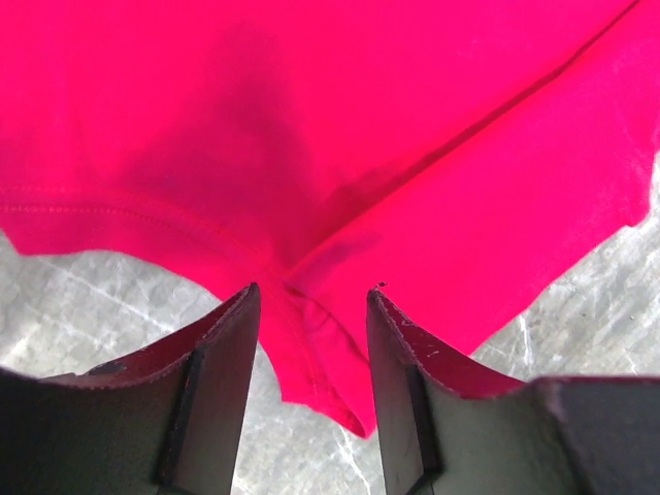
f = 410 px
Q: Determine how far the end effector tips are from the shirt located at x=361, y=124. Round it.
A: approx 3 inches
